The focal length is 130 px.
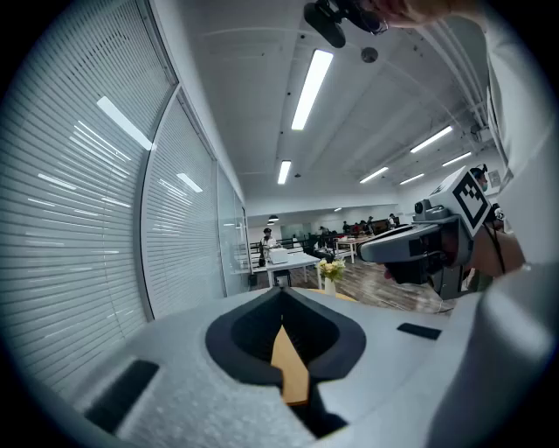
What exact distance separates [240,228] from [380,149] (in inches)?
199.06

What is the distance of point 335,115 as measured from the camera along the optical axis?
7.721 feet

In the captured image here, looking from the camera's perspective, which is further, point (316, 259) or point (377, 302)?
point (316, 259)

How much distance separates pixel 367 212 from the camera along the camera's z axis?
18.245 feet

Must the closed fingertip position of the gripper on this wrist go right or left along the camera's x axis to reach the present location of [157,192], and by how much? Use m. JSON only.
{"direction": "left", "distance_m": 0.652}

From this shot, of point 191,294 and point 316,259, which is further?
point 316,259

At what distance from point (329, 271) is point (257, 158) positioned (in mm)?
3902

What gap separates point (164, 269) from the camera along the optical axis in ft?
1.78

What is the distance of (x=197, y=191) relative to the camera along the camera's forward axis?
1073 millimetres

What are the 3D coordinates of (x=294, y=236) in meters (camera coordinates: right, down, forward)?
(0.640, 0.561, 5.465)

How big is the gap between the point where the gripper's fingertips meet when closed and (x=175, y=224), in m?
0.89

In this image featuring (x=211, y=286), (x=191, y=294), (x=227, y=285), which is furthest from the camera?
(x=227, y=285)

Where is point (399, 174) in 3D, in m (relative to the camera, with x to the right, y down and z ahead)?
(5.516, -2.237, 4.645)

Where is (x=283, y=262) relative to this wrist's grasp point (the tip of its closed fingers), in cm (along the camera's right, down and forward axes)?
(7.1, 71.0, 242.9)

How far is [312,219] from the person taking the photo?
215.86 inches

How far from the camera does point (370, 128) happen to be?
2597 millimetres

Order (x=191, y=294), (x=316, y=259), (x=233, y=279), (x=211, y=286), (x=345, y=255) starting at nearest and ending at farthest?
(x=191, y=294) → (x=211, y=286) → (x=233, y=279) → (x=316, y=259) → (x=345, y=255)

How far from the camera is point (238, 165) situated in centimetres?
405.1

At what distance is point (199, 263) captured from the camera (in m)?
0.96

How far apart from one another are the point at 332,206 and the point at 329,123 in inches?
130.96

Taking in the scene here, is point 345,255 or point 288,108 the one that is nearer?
point 288,108

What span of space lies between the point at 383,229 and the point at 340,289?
14.673 feet

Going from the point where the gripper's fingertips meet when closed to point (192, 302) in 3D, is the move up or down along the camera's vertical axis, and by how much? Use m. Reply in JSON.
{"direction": "down", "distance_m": 0.484}

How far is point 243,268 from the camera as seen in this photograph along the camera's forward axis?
9.689 ft

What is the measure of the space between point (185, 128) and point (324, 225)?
18.054ft

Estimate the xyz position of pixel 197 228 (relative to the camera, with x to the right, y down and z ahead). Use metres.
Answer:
(-0.689, 0.047, 1.016)

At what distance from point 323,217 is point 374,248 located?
18.508 feet
